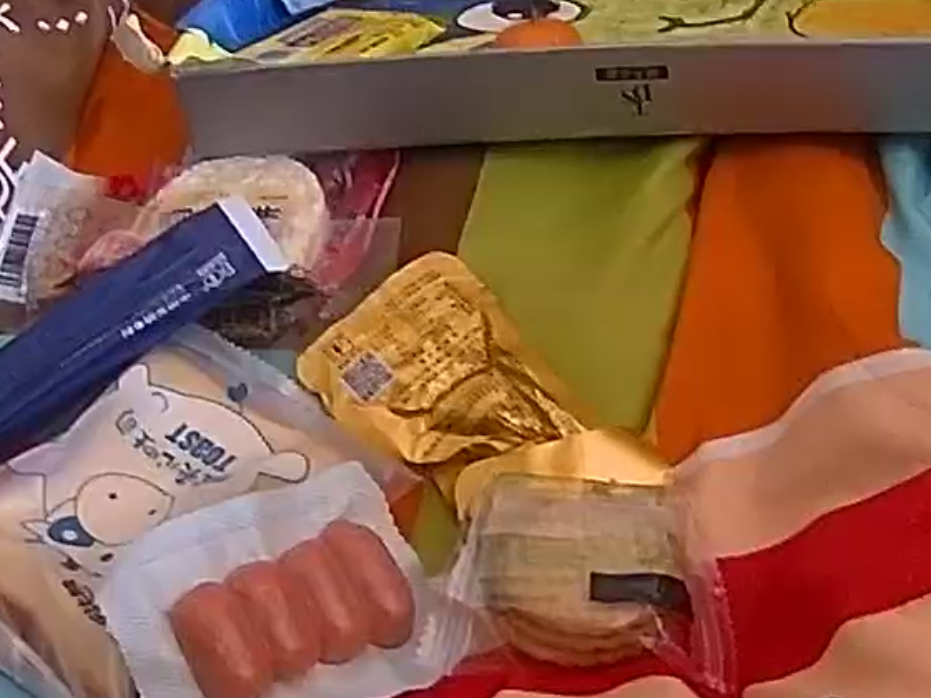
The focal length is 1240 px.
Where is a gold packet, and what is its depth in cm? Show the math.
Position in the image: (424, 369)
Opposite edges: (381, 443), (515, 331)
Size in the image = sqrt((515 - 381)^2 + (443 - 331)^2) = 175 px
True size ≈ 5.3 cm
Depth = focal length * true size / size in the image = 1240 * 5.3 / 175 = 37.6 cm
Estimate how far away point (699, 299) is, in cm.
37.7
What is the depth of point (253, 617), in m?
0.29
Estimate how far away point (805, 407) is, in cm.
33.8
